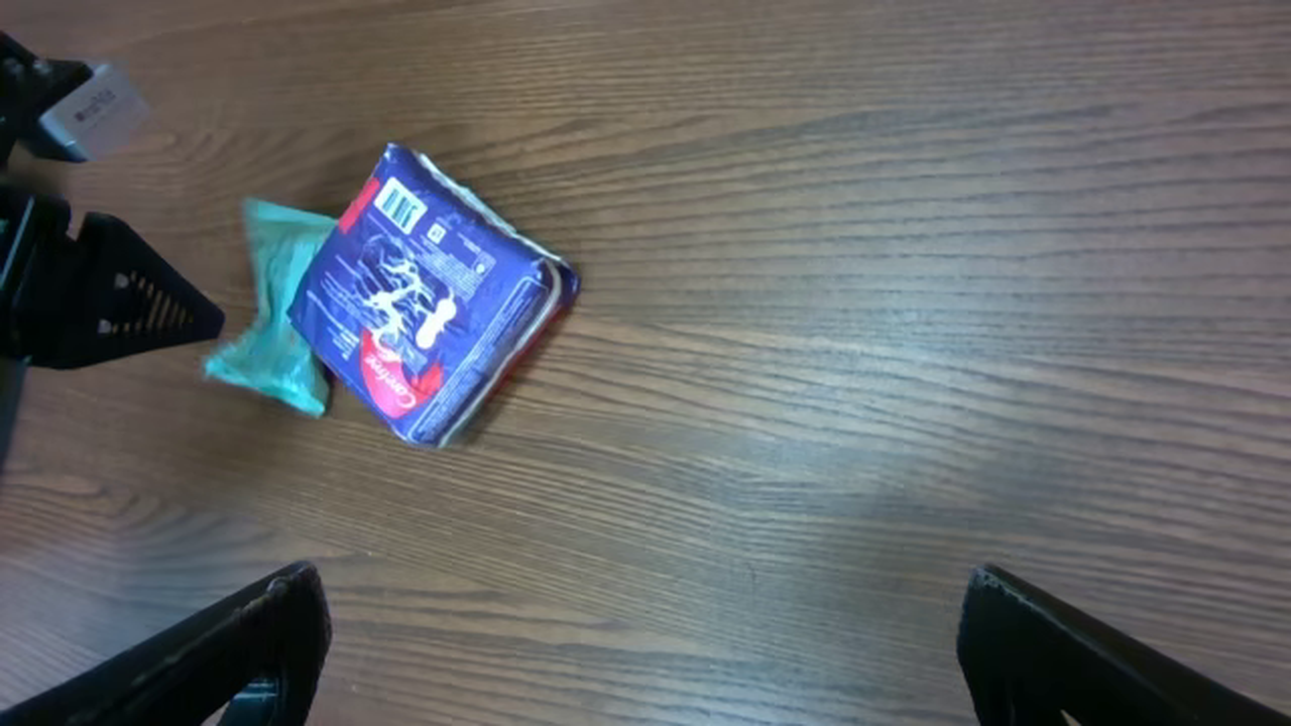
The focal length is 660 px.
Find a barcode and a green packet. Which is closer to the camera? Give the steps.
Barcode: at (400, 204), depth ≈ 35.7 cm
Green packet: at (267, 361), depth ≈ 43.9 cm
Compare the depths: 35.7 < 43.9
Closer: barcode
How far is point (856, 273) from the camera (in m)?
0.330
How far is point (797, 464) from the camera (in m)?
0.330
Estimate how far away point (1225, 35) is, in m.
0.287
